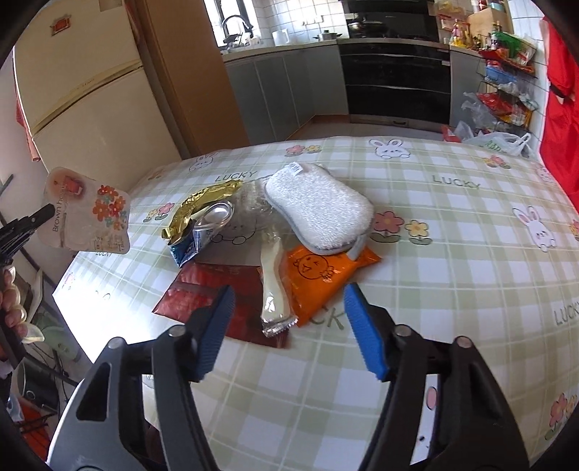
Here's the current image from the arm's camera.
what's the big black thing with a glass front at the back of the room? an oven
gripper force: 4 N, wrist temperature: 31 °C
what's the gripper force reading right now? the gripper force is 4 N.
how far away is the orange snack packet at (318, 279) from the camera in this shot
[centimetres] 21.0 cm.
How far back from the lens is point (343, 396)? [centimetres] About 13.7 cm from the camera.
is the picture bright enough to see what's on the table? yes, it's well lit and the things on the table are easy to see.
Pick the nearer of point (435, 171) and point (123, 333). It's point (123, 333).
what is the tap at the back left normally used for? it's used for running water into the sink.
